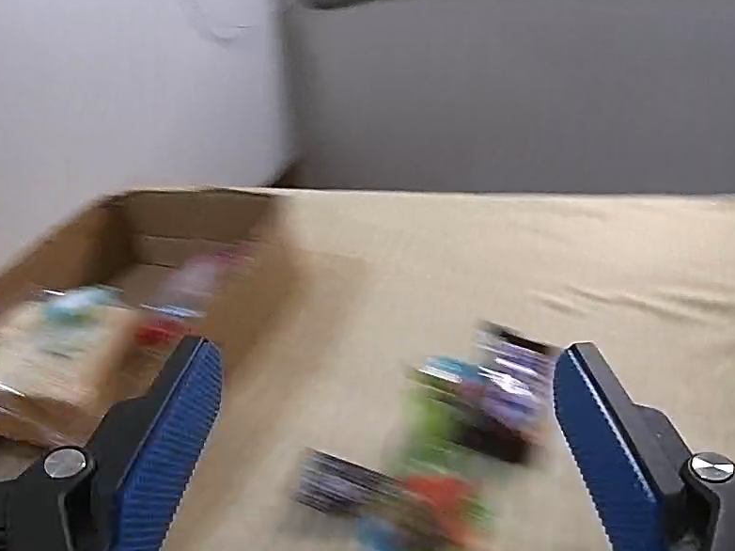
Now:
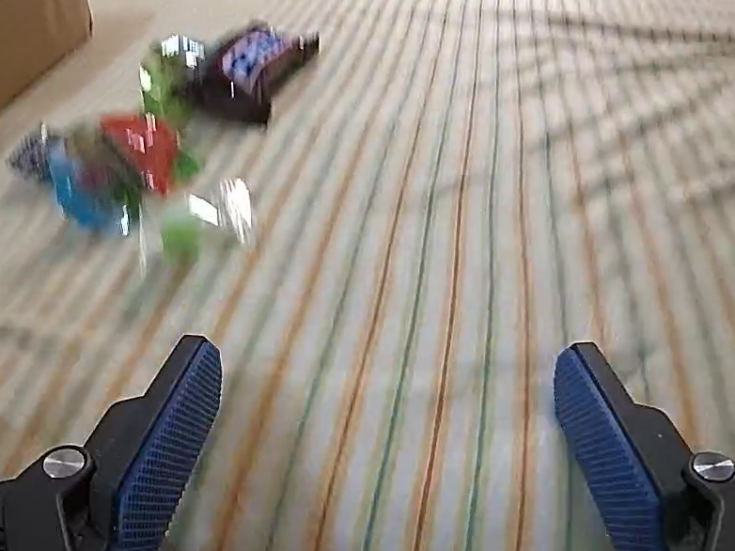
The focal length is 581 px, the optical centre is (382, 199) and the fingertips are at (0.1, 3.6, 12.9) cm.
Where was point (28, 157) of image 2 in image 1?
[324, 498]
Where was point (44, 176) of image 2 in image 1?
[340, 516]
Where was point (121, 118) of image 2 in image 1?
[428, 483]
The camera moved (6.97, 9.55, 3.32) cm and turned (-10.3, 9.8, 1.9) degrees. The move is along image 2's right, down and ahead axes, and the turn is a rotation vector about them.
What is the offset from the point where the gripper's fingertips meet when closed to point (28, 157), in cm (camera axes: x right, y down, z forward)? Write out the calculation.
Match in image 1: (324, 498)
Lens distortion: too large to triangulate
Depth ~ 19.3 cm
Right of the camera ~ -13.6 cm
Down from the camera ~ -1.6 cm
Offset = (right, down, depth) - fingertips = (-13.6, -1.6, 19.3) - (0.1, 3.6, 12.9) = (-13.7, -5.2, 6.4) cm
Between the fingers? no
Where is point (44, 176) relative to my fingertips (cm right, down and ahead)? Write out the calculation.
Match in image 1: (340, 516)
Lens distortion: too large to triangulate
Depth ~ 19.3 cm
Right of the camera ~ -12.8 cm
Down from the camera ~ -0.9 cm
Offset = (right, down, depth) - fingertips = (-12.8, -0.9, 19.3) - (0.1, 3.6, 12.9) = (-12.9, -4.5, 6.4) cm
Between the fingers? no
